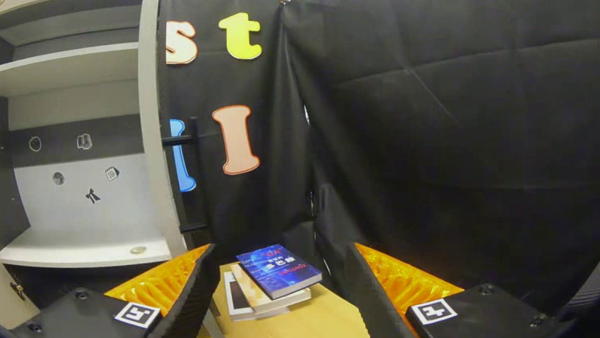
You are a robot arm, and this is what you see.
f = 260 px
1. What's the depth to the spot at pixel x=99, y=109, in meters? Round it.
0.49 meters
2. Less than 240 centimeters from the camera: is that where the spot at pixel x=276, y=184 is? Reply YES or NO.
YES
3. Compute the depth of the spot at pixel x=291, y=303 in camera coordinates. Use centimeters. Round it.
64 centimeters
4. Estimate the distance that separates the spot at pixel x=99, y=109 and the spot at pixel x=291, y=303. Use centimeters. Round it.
78 centimeters
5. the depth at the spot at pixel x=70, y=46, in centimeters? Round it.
38 centimeters
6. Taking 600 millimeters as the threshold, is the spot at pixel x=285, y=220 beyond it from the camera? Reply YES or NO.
YES
